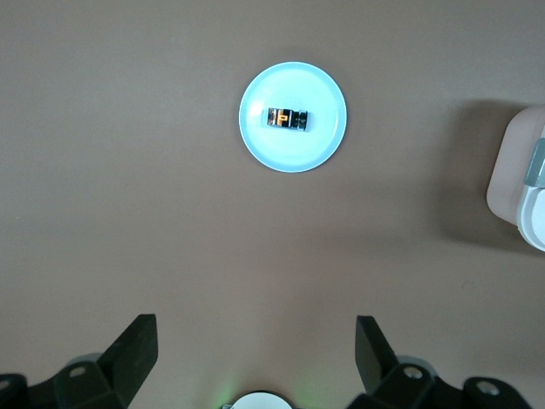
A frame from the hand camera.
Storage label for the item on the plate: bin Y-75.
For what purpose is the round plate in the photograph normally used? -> Serving or holding food
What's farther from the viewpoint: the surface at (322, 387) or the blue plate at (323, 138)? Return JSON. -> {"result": "surface at (322, 387)"}
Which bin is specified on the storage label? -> Bin Y-75
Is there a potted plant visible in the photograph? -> No, there is not.
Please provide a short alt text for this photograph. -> A small dark cylindrical object rests on a light blue plate, with black gripper fingers in the foreground.
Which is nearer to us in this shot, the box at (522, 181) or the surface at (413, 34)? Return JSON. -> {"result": "box at (522, 181)"}
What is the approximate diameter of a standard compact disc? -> A standard compact disc is approximately 12 centimetres in diameter.
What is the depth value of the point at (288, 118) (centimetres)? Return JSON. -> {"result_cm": 56.5}
